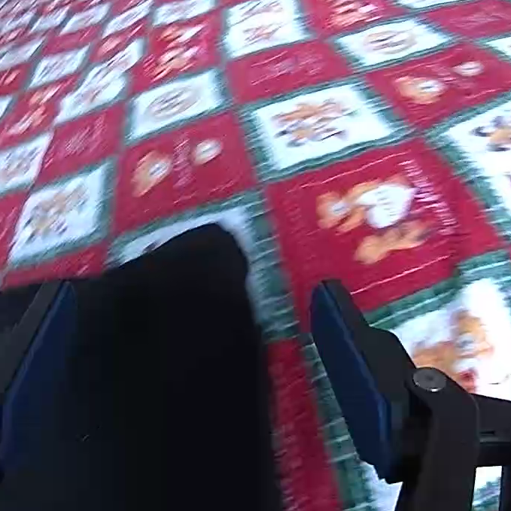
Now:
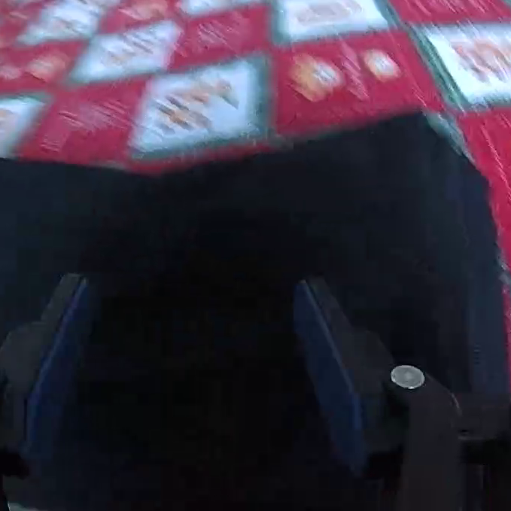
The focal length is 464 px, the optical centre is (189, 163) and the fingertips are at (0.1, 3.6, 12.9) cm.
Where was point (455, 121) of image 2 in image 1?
[260, 194]
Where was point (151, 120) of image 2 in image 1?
[21, 232]
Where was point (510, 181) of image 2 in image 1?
[306, 242]
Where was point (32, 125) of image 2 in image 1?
out of view
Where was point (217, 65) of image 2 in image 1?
[76, 173]
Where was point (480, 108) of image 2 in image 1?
[286, 176]
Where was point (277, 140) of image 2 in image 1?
[111, 240]
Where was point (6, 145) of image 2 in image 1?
out of view
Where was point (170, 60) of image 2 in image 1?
[40, 172]
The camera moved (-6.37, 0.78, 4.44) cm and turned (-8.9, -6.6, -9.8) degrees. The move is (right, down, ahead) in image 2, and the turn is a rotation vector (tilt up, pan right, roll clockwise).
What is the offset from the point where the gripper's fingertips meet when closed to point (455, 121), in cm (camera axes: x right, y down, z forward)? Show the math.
In image 1: (260, 194)
Lens distortion: too large to triangulate
Depth ≈ 20.2 cm
Right of the camera ≈ 13.2 cm
Down from the camera ≈ -2.1 cm
Offset = (right, down, depth) - fingertips = (13.2, -2.1, 20.2) - (0.1, 3.6, 12.9) = (13.1, -5.7, 7.3) cm
Between the fingers? no
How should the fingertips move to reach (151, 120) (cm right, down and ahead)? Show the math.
In image 1: (21, 232)
Lens distortion: too large to triangulate
Depth ≈ 29.4 cm
Right of the camera = (x - centre x) * depth / focal length = (151 - 189) * 29.4 / 464 = -2.4 cm
Down from the camera = (y - centre y) * depth / focal length = (120 - 163) * 29.4 / 464 = -2.7 cm
Offset = (right, down, depth) - fingertips = (-2.4, -2.7, 29.4) - (0.1, 3.6, 12.9) = (-2.5, -6.3, 16.5) cm
Between the fingers? no
